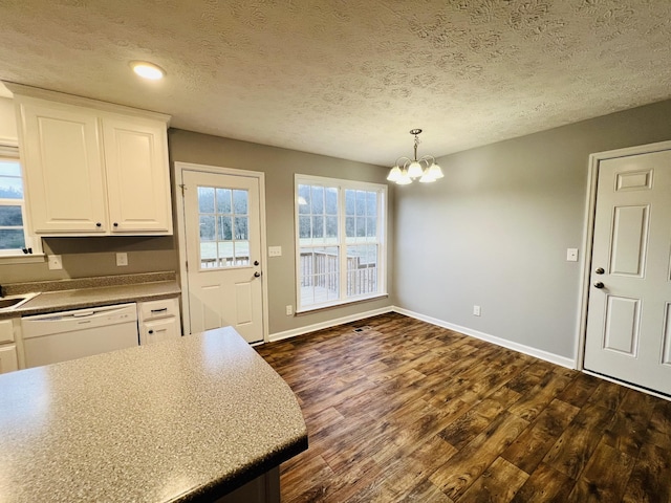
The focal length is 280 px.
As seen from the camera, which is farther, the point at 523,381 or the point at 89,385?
the point at 523,381

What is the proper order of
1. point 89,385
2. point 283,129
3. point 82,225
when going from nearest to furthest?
1. point 89,385
2. point 82,225
3. point 283,129

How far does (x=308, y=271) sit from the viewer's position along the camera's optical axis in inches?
154

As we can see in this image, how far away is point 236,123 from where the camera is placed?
2645 mm

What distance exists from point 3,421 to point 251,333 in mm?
2648

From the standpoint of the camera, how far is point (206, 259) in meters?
3.07

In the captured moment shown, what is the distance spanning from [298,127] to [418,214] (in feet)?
7.44

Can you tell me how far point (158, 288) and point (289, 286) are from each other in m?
1.50

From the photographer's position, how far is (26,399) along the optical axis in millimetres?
890

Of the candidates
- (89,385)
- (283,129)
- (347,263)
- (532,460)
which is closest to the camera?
(89,385)

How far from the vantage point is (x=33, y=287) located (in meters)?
2.32

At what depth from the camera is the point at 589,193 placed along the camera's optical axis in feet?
8.63

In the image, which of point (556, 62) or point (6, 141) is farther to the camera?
point (6, 141)

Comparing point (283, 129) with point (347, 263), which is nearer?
point (283, 129)

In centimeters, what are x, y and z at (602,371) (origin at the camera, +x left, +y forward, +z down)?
(-251, 264, 113)

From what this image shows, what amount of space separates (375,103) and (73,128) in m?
2.31

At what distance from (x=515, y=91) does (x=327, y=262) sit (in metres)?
2.80

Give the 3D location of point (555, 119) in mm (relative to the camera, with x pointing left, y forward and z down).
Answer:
(-2049, 2621, -1227)

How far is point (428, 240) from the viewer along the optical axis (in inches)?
161

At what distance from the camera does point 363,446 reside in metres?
1.83

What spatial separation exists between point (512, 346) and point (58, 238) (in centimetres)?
465

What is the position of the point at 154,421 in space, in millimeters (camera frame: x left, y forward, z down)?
(505, 785, 476)

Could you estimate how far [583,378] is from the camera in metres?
2.62
